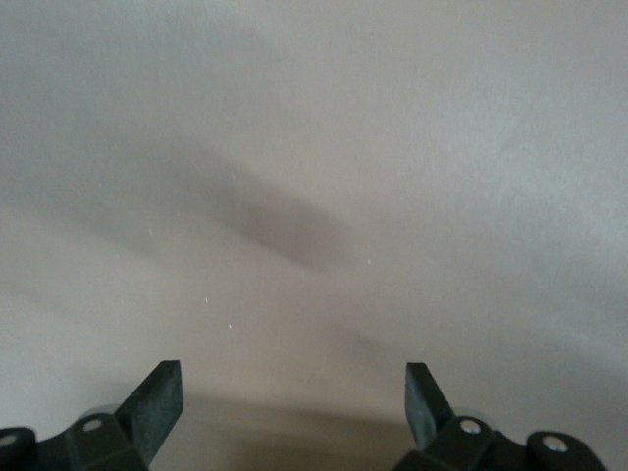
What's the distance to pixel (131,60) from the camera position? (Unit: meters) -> About 0.217 m.
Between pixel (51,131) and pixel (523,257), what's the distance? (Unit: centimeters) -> My estimate is 30.8 cm.
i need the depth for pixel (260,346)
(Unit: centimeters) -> It's 27.7 cm away.
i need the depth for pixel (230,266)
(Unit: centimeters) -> Its depth is about 25.7 cm.
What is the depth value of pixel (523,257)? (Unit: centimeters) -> Roughly 24.4 cm.
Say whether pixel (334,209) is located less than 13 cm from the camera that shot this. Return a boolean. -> false
